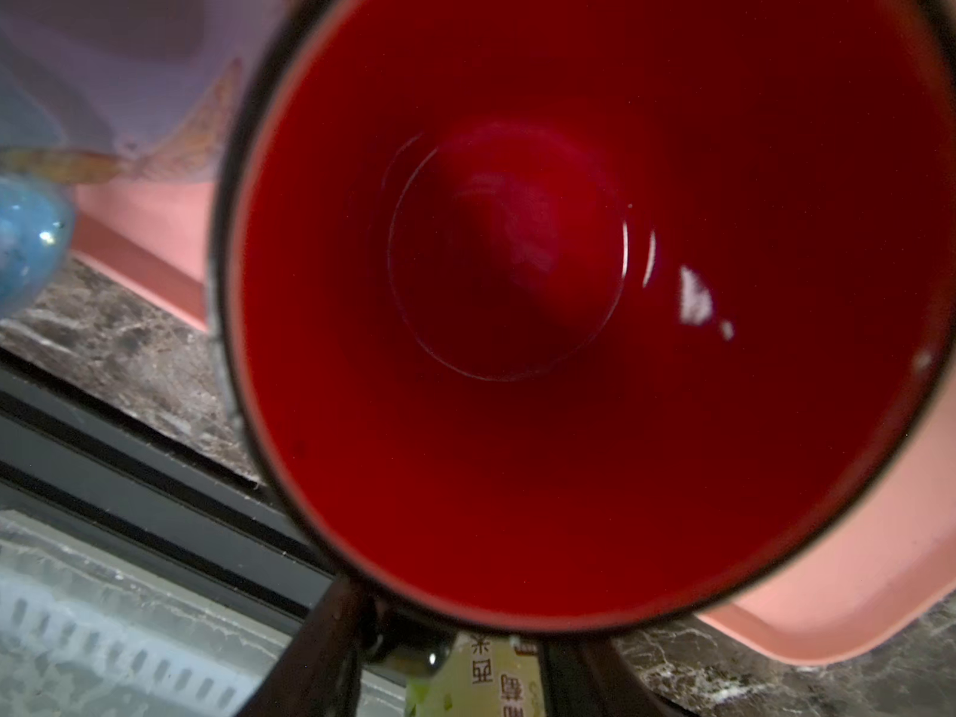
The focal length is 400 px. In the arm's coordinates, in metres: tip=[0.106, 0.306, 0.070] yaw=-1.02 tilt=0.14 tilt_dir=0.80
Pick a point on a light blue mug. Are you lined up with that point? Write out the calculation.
Light blue mug: at (36, 95)
Spot straight below the gripper: (454, 437)
Error right in the picture ≈ -0.051 m
Error up in the picture ≈ 0.090 m
Picture right, in the arm's axes = (cos(yaw), sin(yaw)) = (cos(-1.02), sin(-1.02)) = (0.523, -0.852)
Picture up, in the arm's axes = (-sin(yaw), cos(yaw)) = (0.852, 0.523)
Move = error right · picture right + error up · picture up = -0.051 · (0.523, -0.852) + 0.090 · (0.852, 0.523) = (0.050, 0.091) m
Target = tip + move = (0.106, 0.306) + (0.050, 0.091) = (0.156, 0.397) m
Distance to move = √(0.050² + 0.091²) = 0.104 m
Lined up (within 0.02 m)? 0.104 ≥ 0.02, so no
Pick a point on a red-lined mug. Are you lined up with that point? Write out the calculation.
Red-lined mug: at (594, 255)
Spot straight below the gripper: (454, 437)
Error right in the picture ≈ 0.043 m
Error up in the picture ≈ 0.065 m
Picture right, in the arm's axes = (cos(yaw), sin(yaw)) = (cos(-1.02), sin(-1.02)) = (0.523, -0.852)
Picture up, in the arm's axes = (-sin(yaw), cos(yaw)) = (0.852, 0.523)
Move = error right · picture right + error up · picture up = 0.043 · (0.523, -0.852) + 0.065 · (0.852, 0.523) = (0.078, -0.003) m
Target = tip + move = (0.106, 0.306) + (0.078, -0.003) = (0.184, 0.303) m
Distance to move = √(0.078² + (-0.003)²) = 0.078 m
Lined up (within 0.02 m)? 0.078 ≥ 0.02, so no
